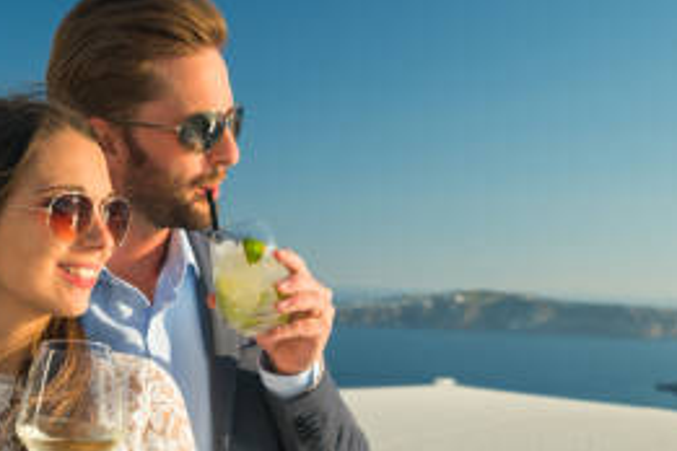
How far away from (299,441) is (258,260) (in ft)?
1.28

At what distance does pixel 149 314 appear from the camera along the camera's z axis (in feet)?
5.98

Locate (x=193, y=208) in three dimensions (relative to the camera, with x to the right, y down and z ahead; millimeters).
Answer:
(-317, -36, 1956)

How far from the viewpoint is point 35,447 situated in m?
1.17

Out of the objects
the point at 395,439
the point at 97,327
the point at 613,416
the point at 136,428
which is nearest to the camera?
the point at 136,428

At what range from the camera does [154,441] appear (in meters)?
1.44

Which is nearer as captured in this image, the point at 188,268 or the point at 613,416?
the point at 188,268

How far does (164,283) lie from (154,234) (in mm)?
144

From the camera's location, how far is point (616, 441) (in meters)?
14.3

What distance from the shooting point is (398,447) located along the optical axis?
1360cm

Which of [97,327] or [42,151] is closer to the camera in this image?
[42,151]

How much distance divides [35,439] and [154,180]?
87 cm

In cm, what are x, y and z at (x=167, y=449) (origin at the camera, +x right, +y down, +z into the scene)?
(-28, 37, 144)

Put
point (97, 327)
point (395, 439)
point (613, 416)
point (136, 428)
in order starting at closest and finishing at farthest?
point (136, 428)
point (97, 327)
point (395, 439)
point (613, 416)

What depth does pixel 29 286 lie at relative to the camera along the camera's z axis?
1.43 m

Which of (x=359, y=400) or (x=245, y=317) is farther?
(x=359, y=400)

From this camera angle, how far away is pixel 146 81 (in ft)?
6.39

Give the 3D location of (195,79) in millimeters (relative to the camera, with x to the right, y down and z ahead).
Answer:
(-310, -311, 1969)

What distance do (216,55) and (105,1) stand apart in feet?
0.87

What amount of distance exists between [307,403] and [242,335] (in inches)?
8.0

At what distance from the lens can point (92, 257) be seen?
1449mm

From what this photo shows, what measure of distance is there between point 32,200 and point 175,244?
21.8 inches

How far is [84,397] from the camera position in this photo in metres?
1.18
